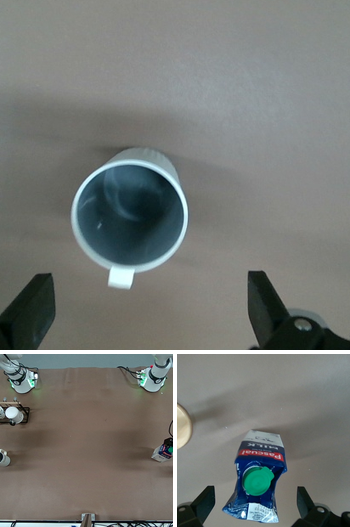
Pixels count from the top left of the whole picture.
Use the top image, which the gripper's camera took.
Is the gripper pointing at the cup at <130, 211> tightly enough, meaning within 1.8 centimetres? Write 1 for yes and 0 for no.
0

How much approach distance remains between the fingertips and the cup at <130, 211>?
The cup at <130, 211>: 163 millimetres.

